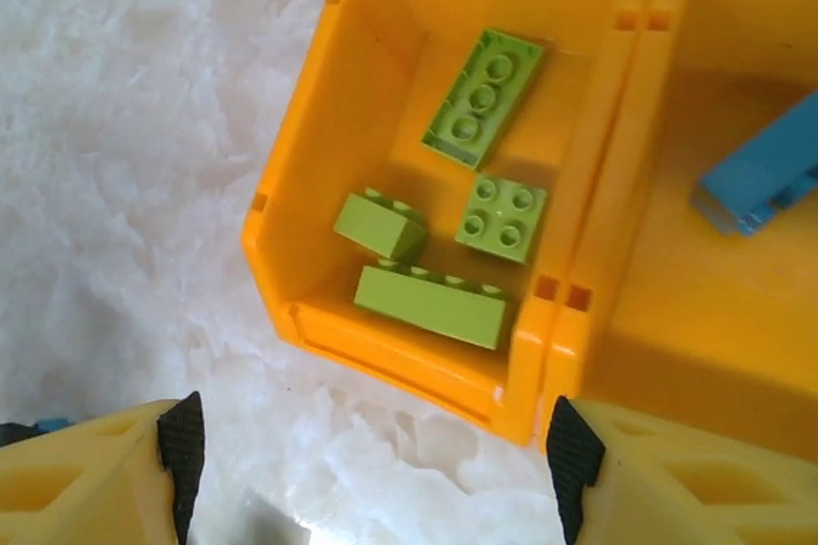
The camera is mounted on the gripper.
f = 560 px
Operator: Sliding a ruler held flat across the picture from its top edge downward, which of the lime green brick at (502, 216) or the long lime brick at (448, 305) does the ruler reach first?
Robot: the lime green brick
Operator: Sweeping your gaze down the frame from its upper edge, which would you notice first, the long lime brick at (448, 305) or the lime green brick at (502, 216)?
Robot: the lime green brick
